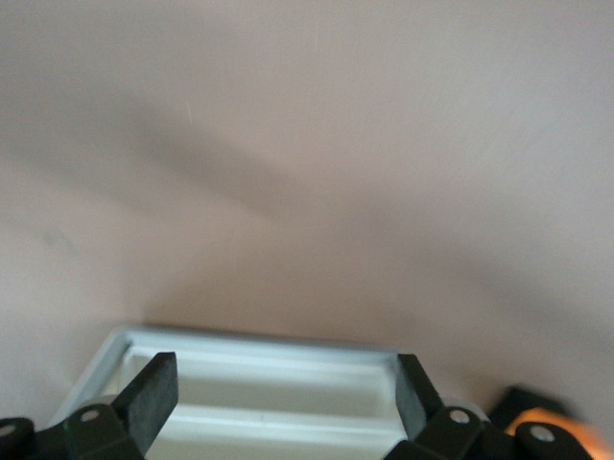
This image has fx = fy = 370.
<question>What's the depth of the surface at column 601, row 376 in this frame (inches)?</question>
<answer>15.6</answer>
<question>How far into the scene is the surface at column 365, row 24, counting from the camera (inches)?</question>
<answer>10.1</answer>
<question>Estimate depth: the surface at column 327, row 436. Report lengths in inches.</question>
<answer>12.0</answer>
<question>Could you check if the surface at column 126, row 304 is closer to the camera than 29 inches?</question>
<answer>Yes.</answer>
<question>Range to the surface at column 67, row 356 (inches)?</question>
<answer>15.3</answer>
